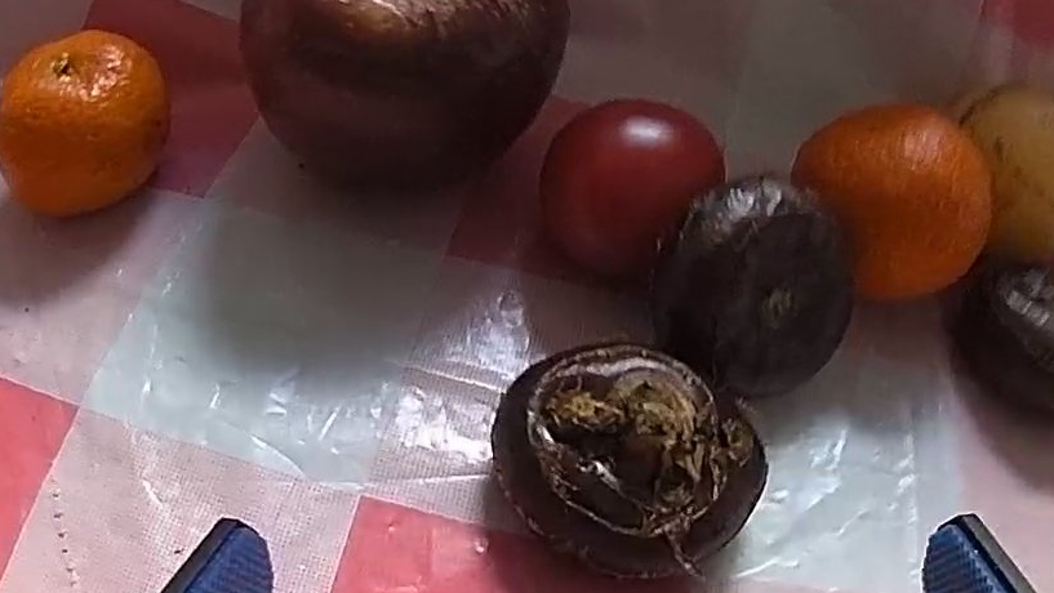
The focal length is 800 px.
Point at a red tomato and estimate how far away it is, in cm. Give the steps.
Pixel: (628, 164)
Edge pixels: (562, 254), (678, 109)
Apparent size = √((678 - 562)² + (254 - 109)²) = 186 px
Actual size ≈ 3.7 cm
Depth = focal length × actual size / apparent size = 800 × 3.7 / 186 = 15.9 cm
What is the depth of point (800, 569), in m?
0.134
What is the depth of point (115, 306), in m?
0.139
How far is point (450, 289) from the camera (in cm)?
15.9
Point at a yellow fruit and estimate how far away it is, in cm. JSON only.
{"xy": [1044, 159], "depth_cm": 16.5}
